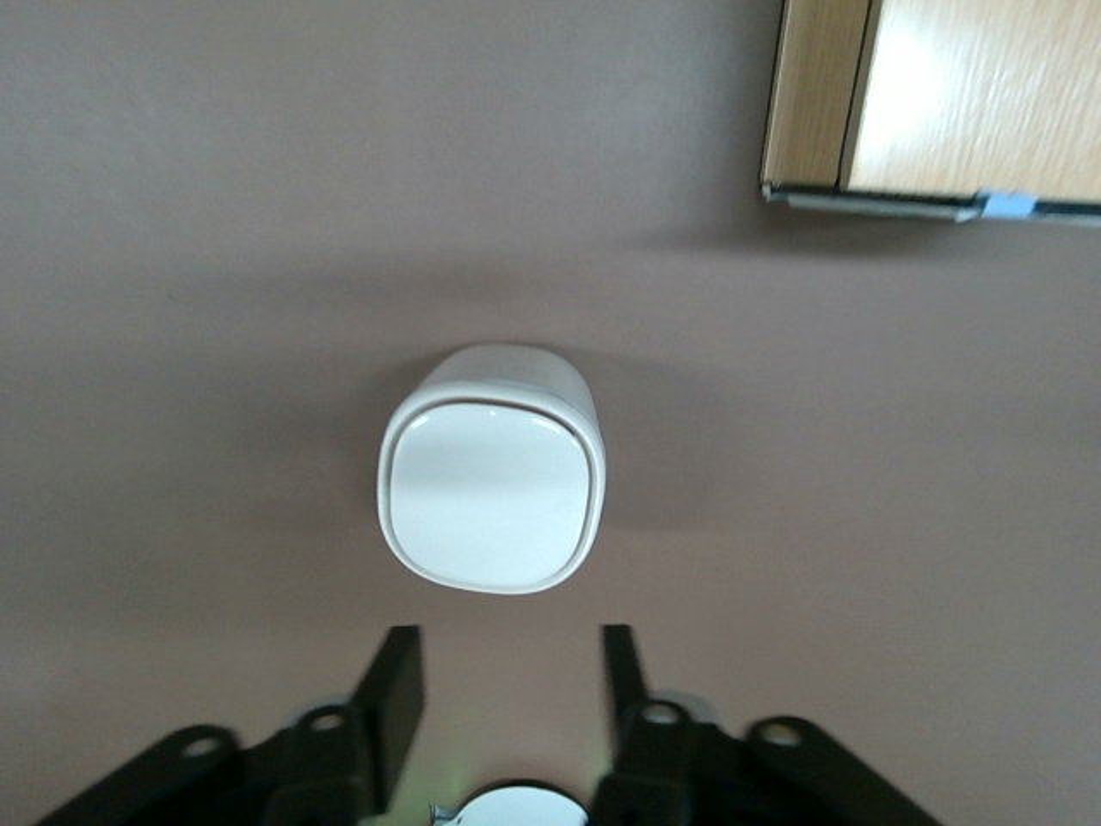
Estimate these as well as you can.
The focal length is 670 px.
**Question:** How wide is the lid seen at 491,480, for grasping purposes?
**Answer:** Roughly 11.9 centimetres

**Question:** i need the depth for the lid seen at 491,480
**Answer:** Roughly 38.3 centimetres

